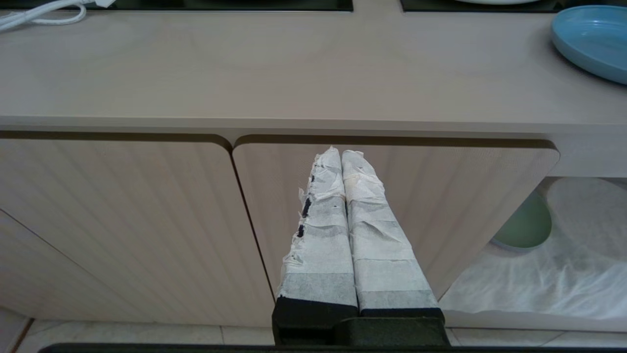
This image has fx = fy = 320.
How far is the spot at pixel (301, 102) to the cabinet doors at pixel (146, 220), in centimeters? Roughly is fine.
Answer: 34 cm
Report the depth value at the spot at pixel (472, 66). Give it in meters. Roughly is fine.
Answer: 0.42 m
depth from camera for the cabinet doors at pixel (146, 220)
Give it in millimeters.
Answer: 522 mm
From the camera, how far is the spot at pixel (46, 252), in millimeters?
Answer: 642 mm
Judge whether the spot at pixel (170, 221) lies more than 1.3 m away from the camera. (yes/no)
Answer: No
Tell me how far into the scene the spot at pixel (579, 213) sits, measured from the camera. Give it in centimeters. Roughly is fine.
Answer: 77 cm
